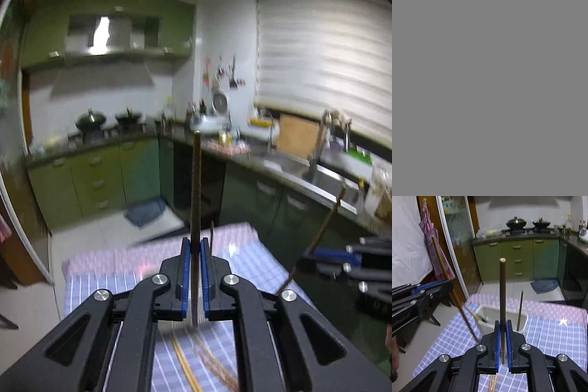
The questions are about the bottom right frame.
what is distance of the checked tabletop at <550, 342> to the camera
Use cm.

36.0

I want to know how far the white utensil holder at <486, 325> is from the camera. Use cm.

29.7

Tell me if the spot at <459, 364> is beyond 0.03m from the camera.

Yes.

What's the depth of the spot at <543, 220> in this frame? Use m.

1.639

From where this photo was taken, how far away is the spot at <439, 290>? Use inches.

6.0

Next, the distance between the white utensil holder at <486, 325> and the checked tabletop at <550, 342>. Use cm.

25.0

